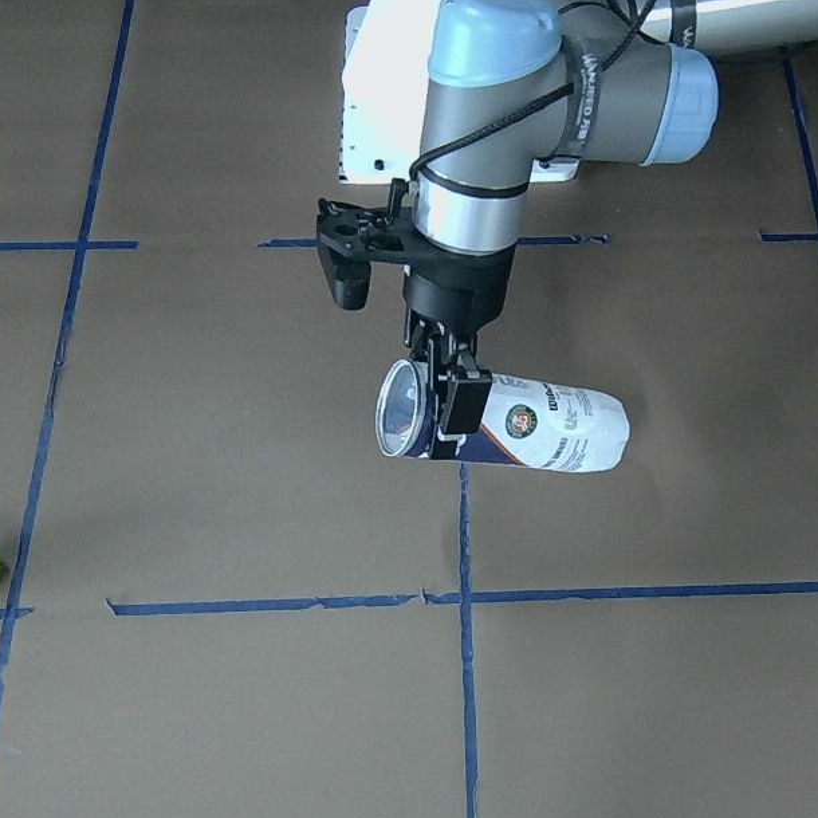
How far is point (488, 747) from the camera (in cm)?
78.1
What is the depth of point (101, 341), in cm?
92.5
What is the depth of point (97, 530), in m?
0.844
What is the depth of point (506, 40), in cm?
53.4
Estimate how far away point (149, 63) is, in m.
1.076
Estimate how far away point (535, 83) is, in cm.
55.8
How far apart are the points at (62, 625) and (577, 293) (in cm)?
58.6
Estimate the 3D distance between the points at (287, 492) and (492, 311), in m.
0.318
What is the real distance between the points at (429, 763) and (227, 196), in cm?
64.6
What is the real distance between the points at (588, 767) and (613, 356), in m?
0.409
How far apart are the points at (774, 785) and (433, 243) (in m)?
0.519
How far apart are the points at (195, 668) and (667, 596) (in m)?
0.421
